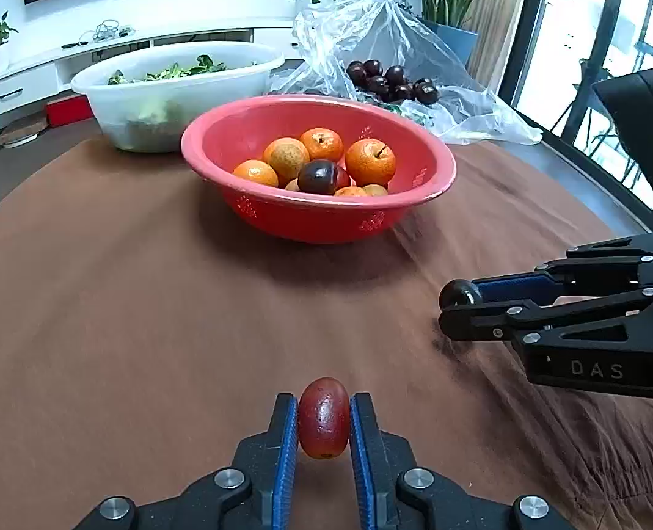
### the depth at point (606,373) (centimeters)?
9.6cm

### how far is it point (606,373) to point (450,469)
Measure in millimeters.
87mm

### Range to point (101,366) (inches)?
6.5in

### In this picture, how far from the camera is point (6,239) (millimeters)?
229mm

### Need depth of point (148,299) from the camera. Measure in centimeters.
20.2cm

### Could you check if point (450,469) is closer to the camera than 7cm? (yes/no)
no

